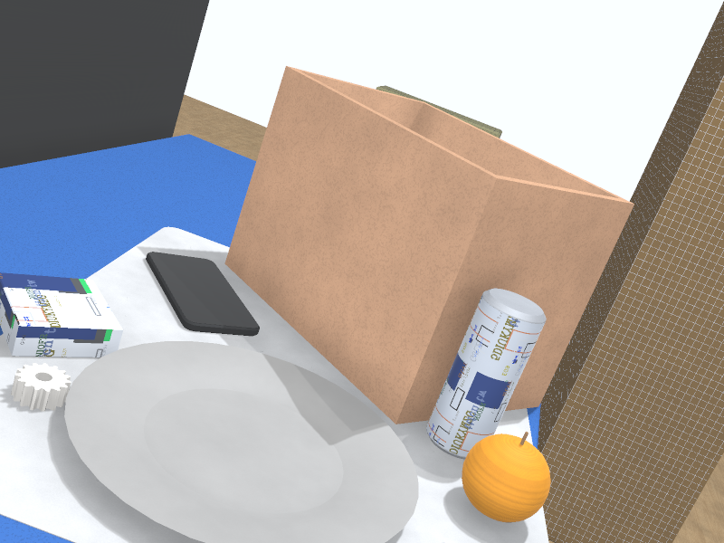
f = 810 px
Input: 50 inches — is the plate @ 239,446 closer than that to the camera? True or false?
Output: True
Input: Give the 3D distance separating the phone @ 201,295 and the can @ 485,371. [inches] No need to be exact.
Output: About 11 inches
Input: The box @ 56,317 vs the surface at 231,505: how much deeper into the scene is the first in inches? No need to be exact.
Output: About 4 inches
